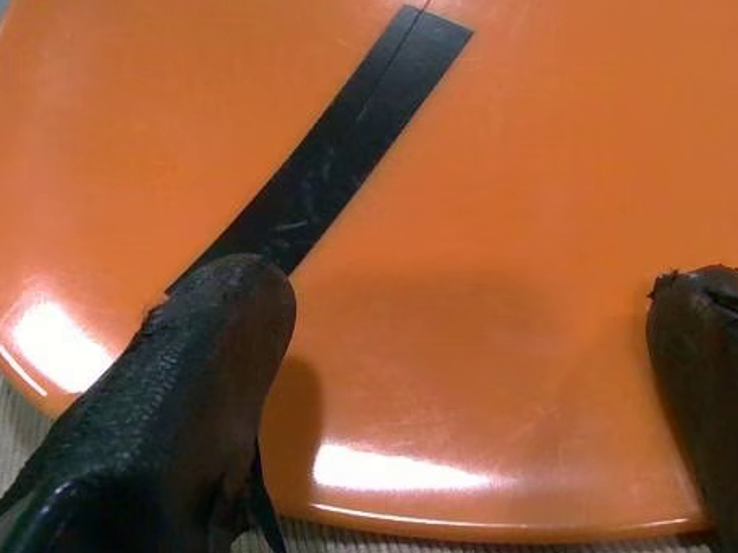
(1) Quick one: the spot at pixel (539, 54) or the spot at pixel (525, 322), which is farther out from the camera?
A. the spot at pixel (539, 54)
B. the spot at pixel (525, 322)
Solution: A.
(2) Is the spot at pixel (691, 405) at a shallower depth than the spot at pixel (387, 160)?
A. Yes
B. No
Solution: A.
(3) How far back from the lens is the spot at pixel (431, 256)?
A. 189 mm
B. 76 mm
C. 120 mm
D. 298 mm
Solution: C.
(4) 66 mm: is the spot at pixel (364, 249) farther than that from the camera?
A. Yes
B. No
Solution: A.
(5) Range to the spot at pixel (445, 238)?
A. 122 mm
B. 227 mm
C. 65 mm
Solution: A.
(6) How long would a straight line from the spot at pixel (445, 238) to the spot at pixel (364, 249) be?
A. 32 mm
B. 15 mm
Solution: B.
